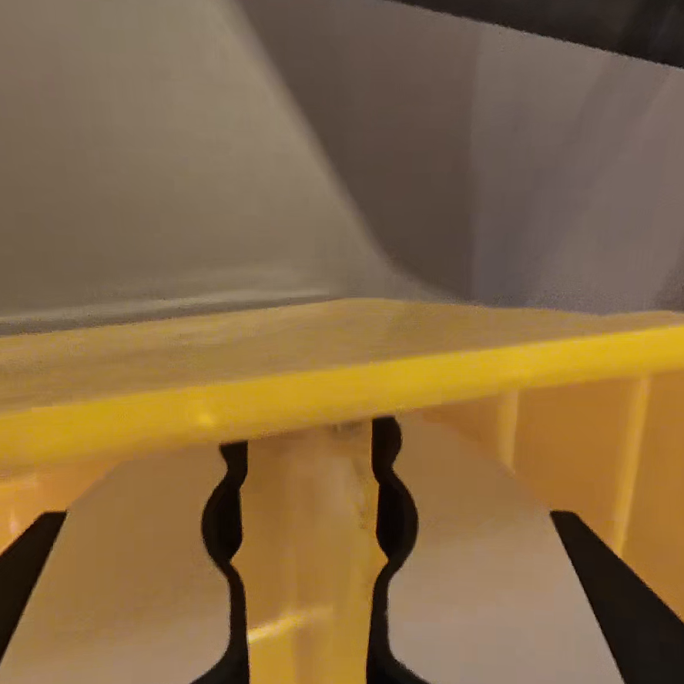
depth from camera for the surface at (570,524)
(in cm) 8.9 centimeters.
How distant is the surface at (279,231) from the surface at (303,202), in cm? 0.9 centimeters.
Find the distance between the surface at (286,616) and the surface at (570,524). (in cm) 10.0 centimeters.
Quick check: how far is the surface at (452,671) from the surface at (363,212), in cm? 11.3 centimeters.
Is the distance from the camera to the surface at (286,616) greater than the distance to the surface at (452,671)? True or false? True.
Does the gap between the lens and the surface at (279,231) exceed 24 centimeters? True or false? False.
